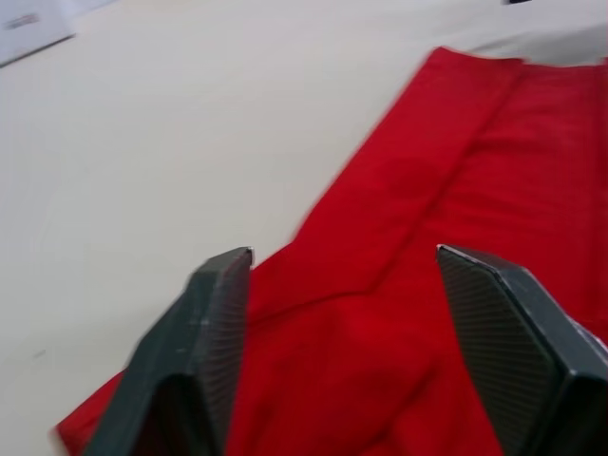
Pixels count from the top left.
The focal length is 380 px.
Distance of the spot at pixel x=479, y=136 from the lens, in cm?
27.7 centimetres
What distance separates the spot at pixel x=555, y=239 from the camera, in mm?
180 millimetres
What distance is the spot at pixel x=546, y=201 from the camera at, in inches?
8.6 inches
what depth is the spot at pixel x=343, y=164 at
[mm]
277 millimetres
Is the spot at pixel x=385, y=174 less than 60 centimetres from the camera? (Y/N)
Y
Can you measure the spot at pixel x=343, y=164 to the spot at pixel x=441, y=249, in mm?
188 millimetres
